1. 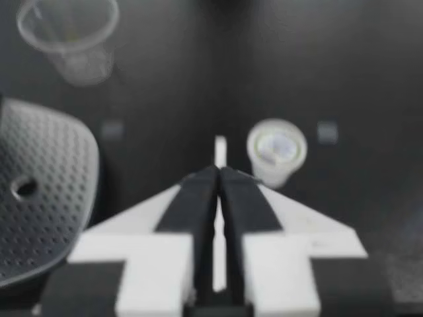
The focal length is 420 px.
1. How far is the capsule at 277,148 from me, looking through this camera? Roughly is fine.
The capsule at 277,148 is at a depth of 0.36m.
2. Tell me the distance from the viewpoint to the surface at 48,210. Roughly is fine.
The distance from the camera to the surface at 48,210 is 0.34m.
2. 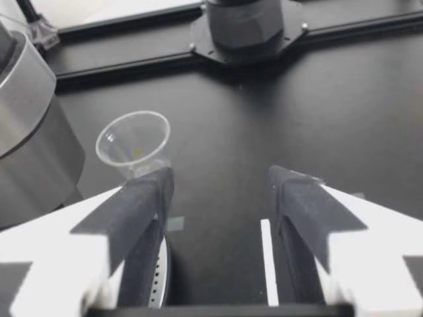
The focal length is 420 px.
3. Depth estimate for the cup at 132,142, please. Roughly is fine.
In camera coordinates, the cup at 132,142 has a depth of 0.56m.
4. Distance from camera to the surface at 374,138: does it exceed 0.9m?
No
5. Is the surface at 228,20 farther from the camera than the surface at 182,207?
Yes
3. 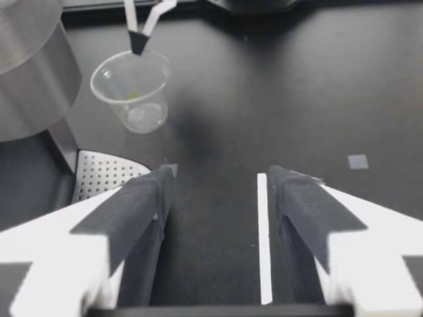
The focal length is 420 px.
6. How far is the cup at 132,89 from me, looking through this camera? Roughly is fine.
From the lens, the cup at 132,89 is about 0.54m away.
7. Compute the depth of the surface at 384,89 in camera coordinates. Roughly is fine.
Relative to the camera, the surface at 384,89 sits at a depth of 0.52m.
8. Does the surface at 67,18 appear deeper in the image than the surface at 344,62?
Yes
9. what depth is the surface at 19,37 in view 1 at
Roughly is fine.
Seen from the camera, the surface at 19,37 in view 1 lies at a depth of 0.47m.
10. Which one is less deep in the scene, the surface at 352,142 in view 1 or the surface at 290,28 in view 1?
Weighing the surface at 352,142 in view 1 against the surface at 290,28 in view 1 for camera distance, the nearer is the surface at 352,142 in view 1.
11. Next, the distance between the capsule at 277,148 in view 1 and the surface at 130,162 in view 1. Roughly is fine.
From the capsule at 277,148 in view 1 to the surface at 130,162 in view 1 it is 0.14m.
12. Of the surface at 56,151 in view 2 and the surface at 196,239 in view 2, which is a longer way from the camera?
Of the surface at 56,151 in view 2 and the surface at 196,239 in view 2, the one sitting further away is the surface at 196,239 in view 2.
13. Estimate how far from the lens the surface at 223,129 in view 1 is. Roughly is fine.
Looking through the camera, the surface at 223,129 in view 1 is about 0.41m away.
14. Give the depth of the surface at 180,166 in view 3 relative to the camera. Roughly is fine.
From where the picture was taken, the surface at 180,166 in view 3 is about 0.48m away.
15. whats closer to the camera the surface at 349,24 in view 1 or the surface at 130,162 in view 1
Between the surface at 349,24 in view 1 and the surface at 130,162 in view 1, the one closer to the camera is the surface at 130,162 in view 1.
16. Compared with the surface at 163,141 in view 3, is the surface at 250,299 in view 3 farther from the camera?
No
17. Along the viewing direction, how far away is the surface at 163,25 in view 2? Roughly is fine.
The range from the camera to the surface at 163,25 in view 2 is 0.80m.
